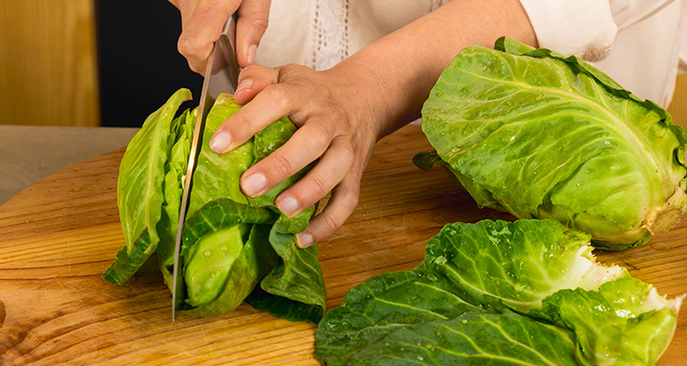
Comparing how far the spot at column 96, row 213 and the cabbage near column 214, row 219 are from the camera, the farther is the spot at column 96, row 213.
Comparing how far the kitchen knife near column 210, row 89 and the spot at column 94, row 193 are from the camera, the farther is the spot at column 94, row 193.
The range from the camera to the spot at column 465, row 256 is 0.643 meters.
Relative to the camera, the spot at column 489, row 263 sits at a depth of 0.638 meters.
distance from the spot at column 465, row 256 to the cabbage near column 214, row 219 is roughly 0.163 meters
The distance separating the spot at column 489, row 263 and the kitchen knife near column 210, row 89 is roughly 0.214 meters.
